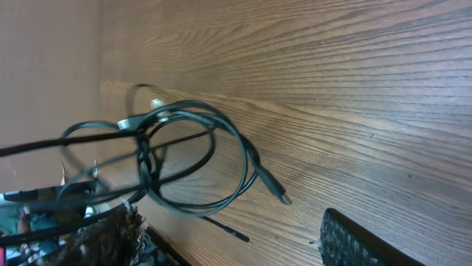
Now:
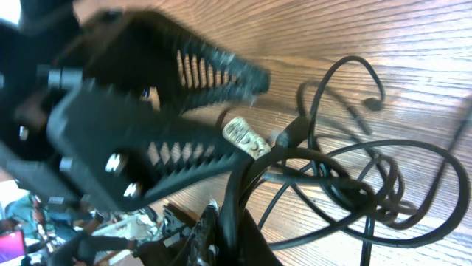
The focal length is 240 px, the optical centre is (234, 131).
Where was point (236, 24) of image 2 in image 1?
[216, 66]
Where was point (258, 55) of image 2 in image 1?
[233, 95]
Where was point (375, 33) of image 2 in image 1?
[329, 89]
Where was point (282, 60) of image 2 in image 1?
[253, 103]
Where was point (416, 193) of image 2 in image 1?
hidden
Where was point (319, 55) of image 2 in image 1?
[284, 103]
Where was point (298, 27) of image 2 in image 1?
[267, 76]
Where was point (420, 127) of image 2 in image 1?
[364, 177]
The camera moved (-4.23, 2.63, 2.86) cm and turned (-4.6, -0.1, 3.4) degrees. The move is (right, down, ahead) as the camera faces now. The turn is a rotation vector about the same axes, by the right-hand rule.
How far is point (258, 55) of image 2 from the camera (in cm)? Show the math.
Match in image 1: (233, 95)
Lens distortion: small
Corrected for the turn = (233, 95) rotated by (4.6, 0.1, -3.4) degrees = (231, 75)
Disparity in x = 231 - 258 = -27 px
Pixels from centre = 231 - 234 = -3 px
Depth = (focal length * move right - pixels from centre * move ahead) / disparity = (240 * (-4.23) - (-3) * 2.86) / (-27) = (-1015.2 - (-8.58)) / (-27) = -1006.62 / (-27) = 37.3 cm
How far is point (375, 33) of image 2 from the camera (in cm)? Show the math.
Match in image 1: (329, 89)
Lens distortion: small
Corrected for the turn = (329, 89) rotated by (4.6, 0.1, -3.4) degrees = (328, 63)
Disparity in x = 328 - 375 = -47 px
Pixels from centre = 328 - 234 = 94 px
Depth = (focal length * move right - pixels from centre * move ahead) / disparity = (240 * (-4.23) - 94 * 2.86) / (-47) = (-1015.2 - 268.84) / (-47) = -1284.04 / (-47) = 27.3 cm
